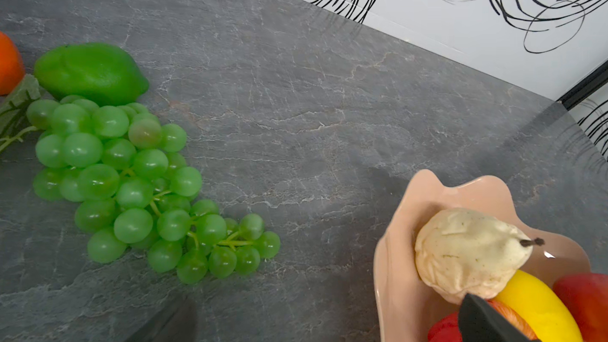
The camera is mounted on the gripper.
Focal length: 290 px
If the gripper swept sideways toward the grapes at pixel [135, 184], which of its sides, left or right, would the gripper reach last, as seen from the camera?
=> left
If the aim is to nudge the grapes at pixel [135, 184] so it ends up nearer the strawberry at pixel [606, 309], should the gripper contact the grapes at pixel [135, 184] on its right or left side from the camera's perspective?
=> left
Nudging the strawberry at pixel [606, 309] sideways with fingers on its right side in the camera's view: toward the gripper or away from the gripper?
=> toward the gripper
